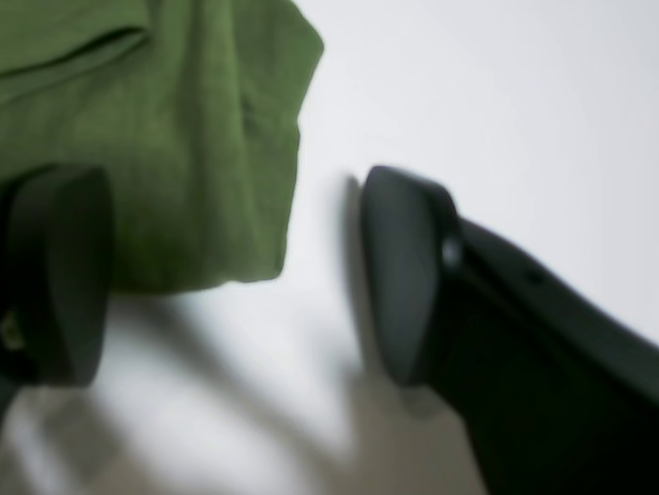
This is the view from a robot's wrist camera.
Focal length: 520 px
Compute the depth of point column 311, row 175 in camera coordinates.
Roughly 14.5 cm.
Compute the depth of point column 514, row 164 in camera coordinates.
Roughly 15.4 cm.
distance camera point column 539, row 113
Roughly 15.7 cm.
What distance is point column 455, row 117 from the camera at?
Roughly 15.4 cm.
